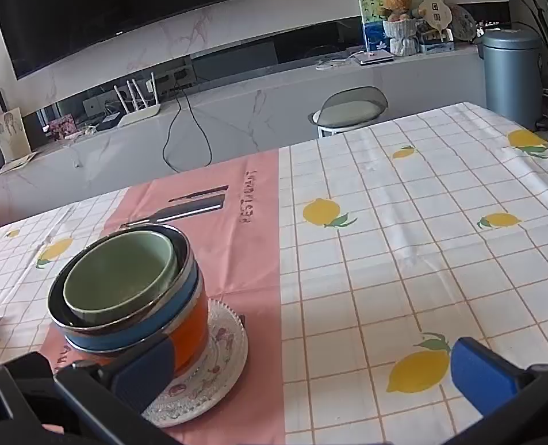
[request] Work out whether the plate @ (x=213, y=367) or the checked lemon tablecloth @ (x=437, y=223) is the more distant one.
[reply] the checked lemon tablecloth
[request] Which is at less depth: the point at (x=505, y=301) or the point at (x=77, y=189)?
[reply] the point at (x=505, y=301)
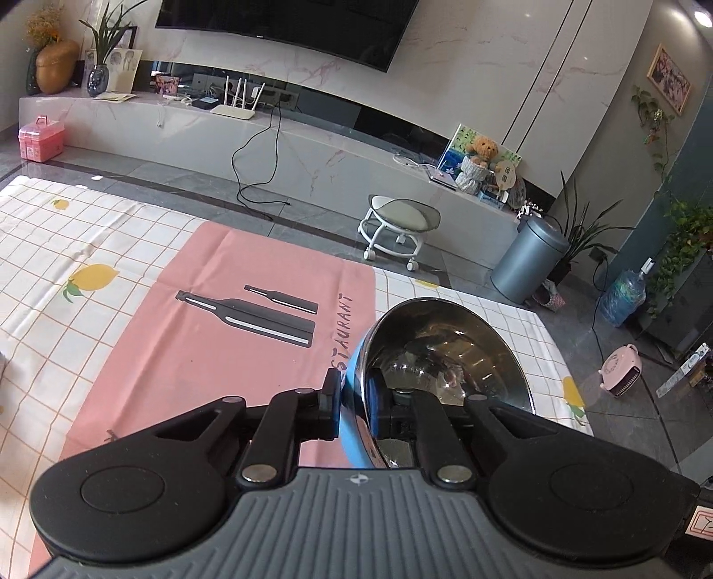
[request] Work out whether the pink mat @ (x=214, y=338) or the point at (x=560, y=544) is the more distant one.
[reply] the pink mat @ (x=214, y=338)
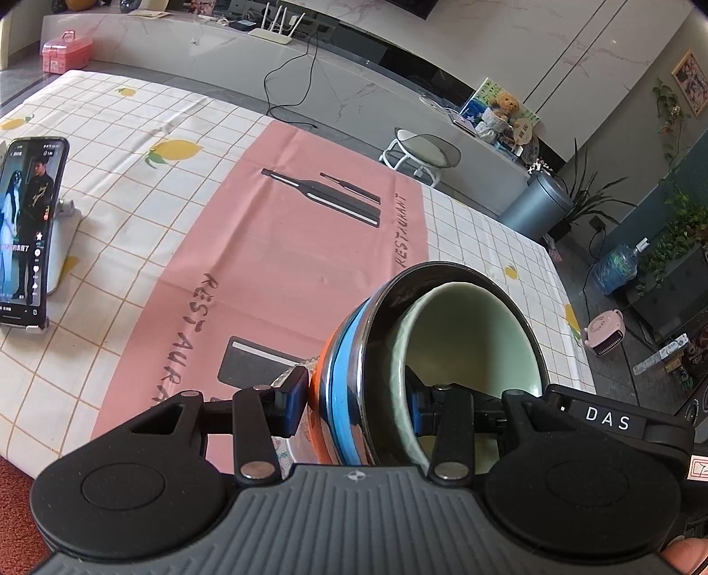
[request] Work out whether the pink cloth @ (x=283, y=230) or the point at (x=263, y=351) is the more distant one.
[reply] the pink cloth @ (x=283, y=230)
